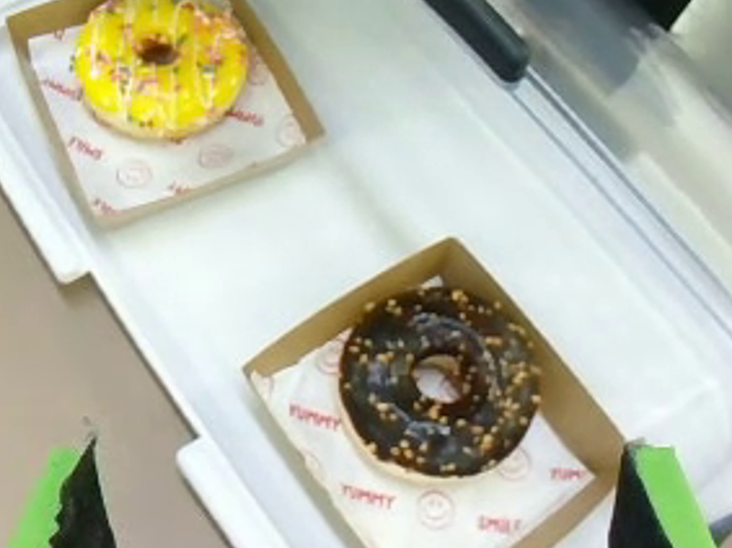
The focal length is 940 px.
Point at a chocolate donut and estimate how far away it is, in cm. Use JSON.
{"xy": [446, 329], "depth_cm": 42.6}
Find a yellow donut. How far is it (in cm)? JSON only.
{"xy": [164, 60], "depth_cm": 49.9}
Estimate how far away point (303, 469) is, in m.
0.401
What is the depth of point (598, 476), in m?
0.422
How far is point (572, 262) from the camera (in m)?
0.498
